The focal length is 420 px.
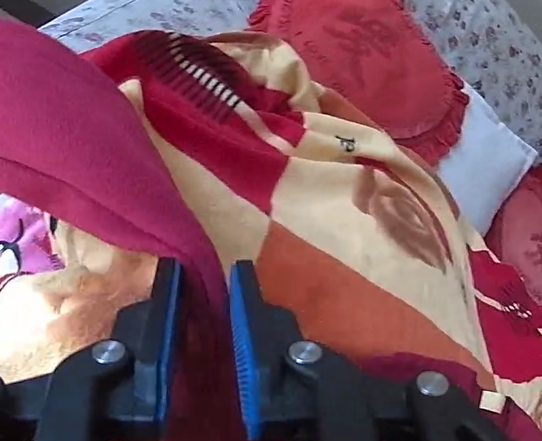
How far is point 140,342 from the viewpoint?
83 mm

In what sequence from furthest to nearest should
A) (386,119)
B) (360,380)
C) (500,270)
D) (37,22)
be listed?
1. (37,22)
2. (386,119)
3. (500,270)
4. (360,380)

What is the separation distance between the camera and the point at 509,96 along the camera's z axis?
32.78 inches

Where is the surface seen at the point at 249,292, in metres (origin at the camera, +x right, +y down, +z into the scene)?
(-0.005, 0.018, 0.103)

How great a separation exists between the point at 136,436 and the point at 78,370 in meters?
0.02

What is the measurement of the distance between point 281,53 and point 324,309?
0.934 feet

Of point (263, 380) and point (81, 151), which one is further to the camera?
point (81, 151)

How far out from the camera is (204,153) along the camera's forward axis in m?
0.30

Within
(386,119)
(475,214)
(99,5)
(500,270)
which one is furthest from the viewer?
(475,214)

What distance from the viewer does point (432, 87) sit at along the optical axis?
0.69m

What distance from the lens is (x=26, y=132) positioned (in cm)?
10.8

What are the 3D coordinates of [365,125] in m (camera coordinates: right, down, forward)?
(0.116, -0.112, 0.489)

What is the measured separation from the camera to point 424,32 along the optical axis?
2.512 feet

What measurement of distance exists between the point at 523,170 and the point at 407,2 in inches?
18.56

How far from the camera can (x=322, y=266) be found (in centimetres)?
32.1

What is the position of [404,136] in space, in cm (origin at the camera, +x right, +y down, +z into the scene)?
(23.3, -13.6, 68.3)

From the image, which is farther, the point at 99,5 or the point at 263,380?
the point at 99,5

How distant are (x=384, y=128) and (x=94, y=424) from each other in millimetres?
673

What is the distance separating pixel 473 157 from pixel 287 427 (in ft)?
2.67

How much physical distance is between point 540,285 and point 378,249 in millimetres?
788

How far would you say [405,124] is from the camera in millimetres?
680

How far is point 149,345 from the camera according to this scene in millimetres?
82

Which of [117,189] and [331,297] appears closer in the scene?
[117,189]
